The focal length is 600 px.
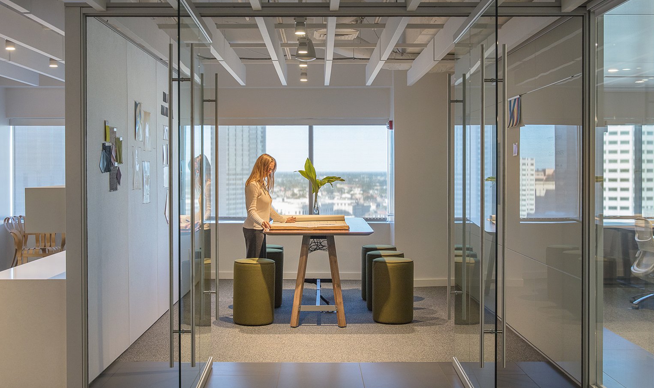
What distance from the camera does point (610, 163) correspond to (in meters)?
3.63

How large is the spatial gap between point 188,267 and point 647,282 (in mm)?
2586

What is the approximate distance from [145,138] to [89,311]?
2.26 m

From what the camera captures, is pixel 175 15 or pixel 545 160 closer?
pixel 175 15

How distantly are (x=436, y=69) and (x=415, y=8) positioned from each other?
4.03 m

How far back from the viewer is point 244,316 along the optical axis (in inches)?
238

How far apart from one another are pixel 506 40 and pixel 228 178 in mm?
4932

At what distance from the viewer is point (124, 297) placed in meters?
5.02

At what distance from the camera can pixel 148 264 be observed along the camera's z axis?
595 centimetres

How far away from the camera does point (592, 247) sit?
3.90m

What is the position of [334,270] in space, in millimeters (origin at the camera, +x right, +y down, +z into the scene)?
(78, 803, 6263)

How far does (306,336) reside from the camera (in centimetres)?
565

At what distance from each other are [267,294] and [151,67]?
2.63 m

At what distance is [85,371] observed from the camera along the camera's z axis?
404 cm

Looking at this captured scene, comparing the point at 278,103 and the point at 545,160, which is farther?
the point at 278,103

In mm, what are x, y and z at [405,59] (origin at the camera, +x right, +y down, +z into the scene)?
(952, -1639, 7389)

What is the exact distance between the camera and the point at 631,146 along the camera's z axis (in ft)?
11.1

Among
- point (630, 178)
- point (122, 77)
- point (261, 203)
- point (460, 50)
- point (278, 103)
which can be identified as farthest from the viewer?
point (278, 103)

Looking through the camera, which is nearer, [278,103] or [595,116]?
[595,116]

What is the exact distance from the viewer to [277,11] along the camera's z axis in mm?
3936

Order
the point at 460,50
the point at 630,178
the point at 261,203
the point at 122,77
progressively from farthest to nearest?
the point at 261,203, the point at 122,77, the point at 460,50, the point at 630,178

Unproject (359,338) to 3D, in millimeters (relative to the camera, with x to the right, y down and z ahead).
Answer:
(302, 1353, 5570)

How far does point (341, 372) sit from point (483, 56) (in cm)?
250
